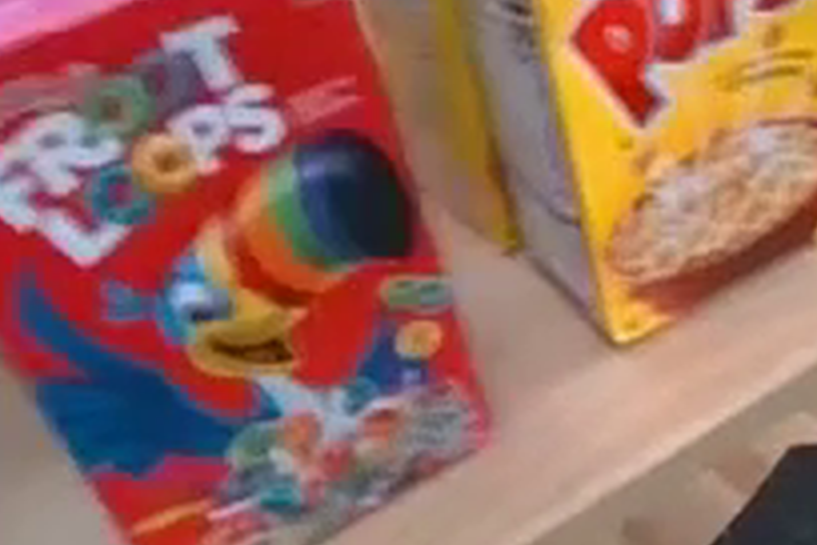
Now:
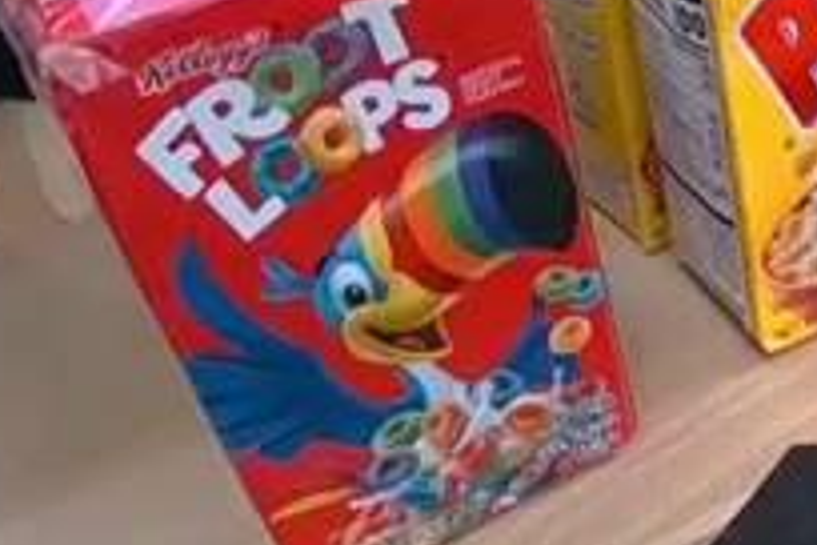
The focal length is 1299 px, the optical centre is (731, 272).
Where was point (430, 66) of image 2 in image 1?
[260, 90]
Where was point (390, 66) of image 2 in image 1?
[219, 92]
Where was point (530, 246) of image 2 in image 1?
[372, 257]
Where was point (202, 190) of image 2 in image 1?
[35, 221]
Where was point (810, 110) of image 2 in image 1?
[644, 111]
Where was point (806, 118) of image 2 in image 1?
[641, 119]
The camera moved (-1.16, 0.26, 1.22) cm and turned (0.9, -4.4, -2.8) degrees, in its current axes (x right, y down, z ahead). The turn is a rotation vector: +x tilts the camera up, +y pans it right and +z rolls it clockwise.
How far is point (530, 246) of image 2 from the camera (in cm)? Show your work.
Match in image 1: (372, 257)
Lens distortion: small
With the camera's turn undone = (372, 257) rotated by (-0.9, 4.4, 2.8) degrees = (478, 263)
Disparity in x = 478 - 530 = -52 px
Pixels from centre = 478 - 731 = -253 px
Depth = (focal length * move right - pixels from centre * move ahead) / disparity = (1299 * (-1.16) - (-253) * 1.22) / (-52) = (-1506.84 - (-308.66)) / (-52) = -1198.18 / (-52) = 23.0 cm
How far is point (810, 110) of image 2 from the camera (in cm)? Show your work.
Match in image 1: (644, 111)
Lens distortion: small
With the camera's turn undone = (644, 111) rotated by (-0.9, 4.4, 2.8) degrees = (751, 130)
Disparity in x = 751 - 810 = -59 px
Pixels from centre = 751 - 731 = 20 px
Depth = (focal length * move right - pixels from centre * move ahead) / disparity = (1299 * (-1.16) - 20 * 1.22) / (-59) = (-1506.84 - 24.4) / (-59) = -1531.24 / (-59) = 26.0 cm
